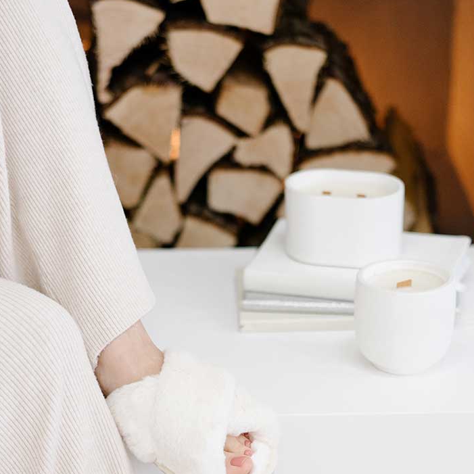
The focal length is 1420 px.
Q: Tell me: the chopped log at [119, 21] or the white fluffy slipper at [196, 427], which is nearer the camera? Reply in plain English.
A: The white fluffy slipper is nearer.
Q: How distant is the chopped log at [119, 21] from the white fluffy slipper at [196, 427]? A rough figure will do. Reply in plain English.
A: Around 0.7 meters, point to point.
